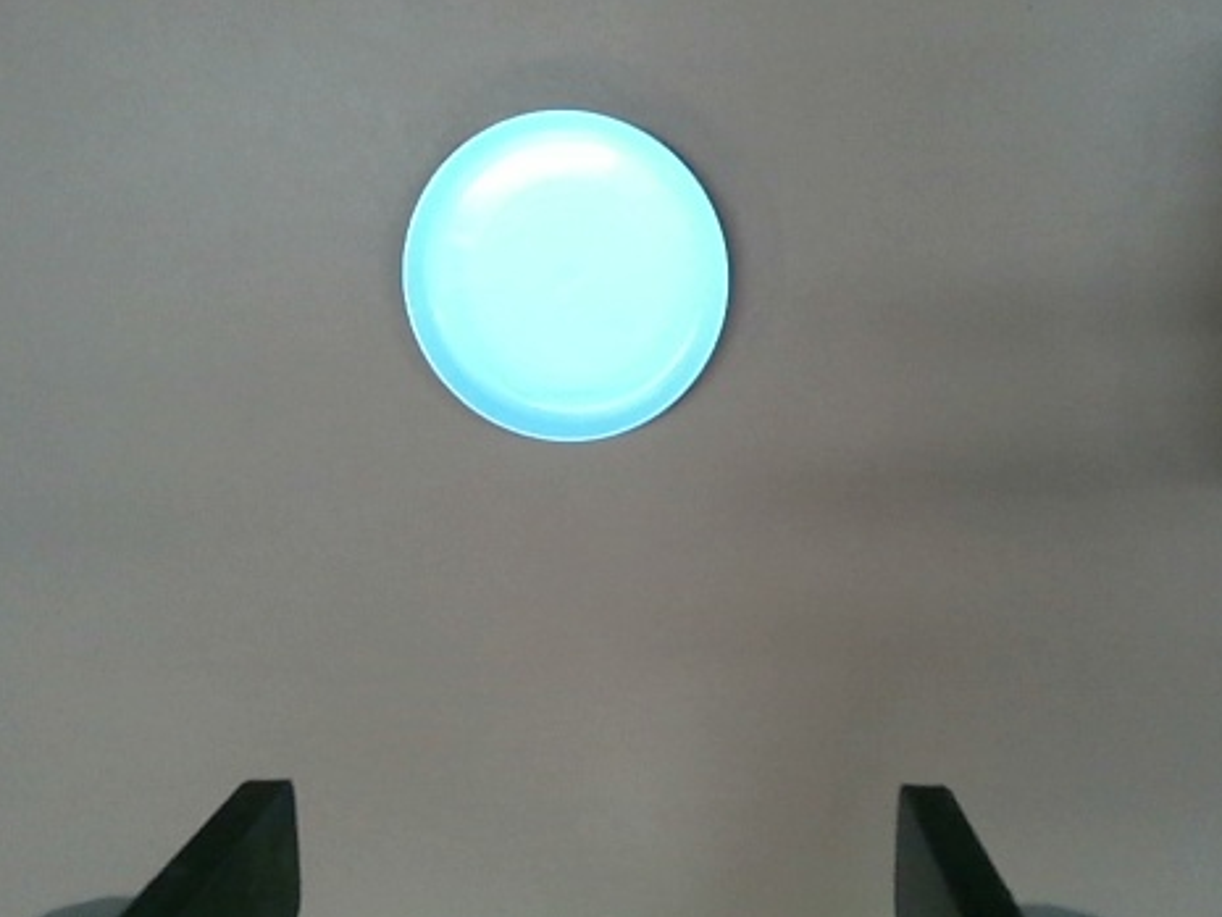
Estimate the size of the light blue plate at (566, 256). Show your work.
Actual size ≈ 18.3 cm
Edge pixels: (565, 111), (565, 440)
Size in the image = 440 − 111 = 329 px
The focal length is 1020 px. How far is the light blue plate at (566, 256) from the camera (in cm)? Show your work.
Distance from the camera = focal length × actual size ÷ size in the image = 1020 × 18.3 ÷ 329 = 56.7 cm
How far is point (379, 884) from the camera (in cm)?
70.3
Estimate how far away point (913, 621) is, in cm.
63.1
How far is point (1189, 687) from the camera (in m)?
0.632
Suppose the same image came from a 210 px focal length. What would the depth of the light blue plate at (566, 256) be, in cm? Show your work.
Distance from the camera = focal length × actual size ÷ size in the image = 210 × 18.3 ÷ 329 = 11.7 cm
